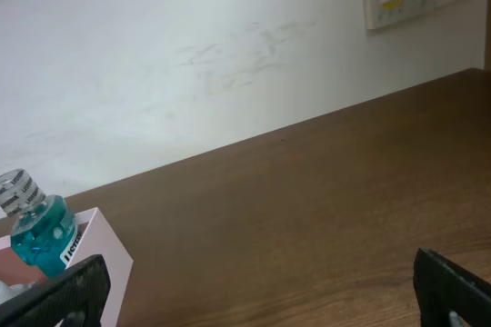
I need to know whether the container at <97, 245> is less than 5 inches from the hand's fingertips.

no

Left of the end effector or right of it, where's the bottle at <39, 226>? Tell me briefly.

Left, I think.

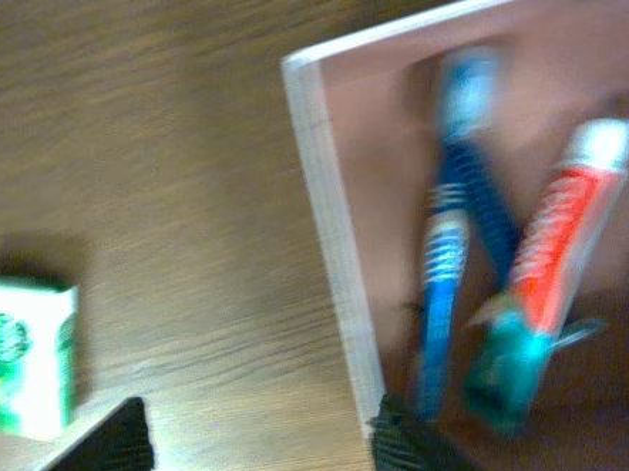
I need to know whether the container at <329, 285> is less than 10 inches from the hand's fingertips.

yes

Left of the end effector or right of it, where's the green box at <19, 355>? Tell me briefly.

Left, I think.

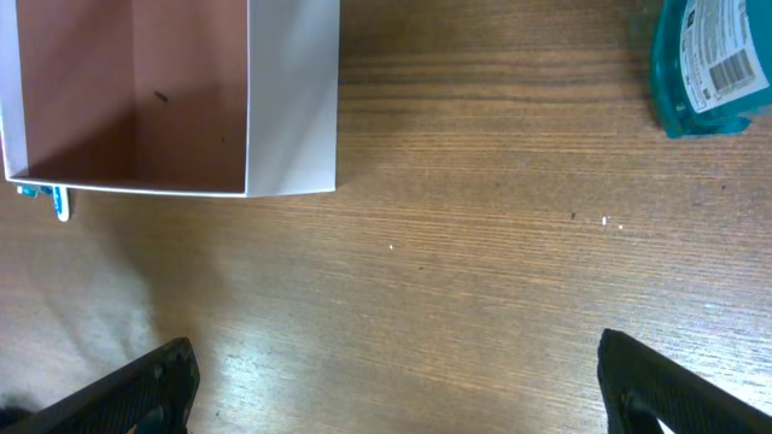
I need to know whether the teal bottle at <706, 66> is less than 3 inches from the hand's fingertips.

no

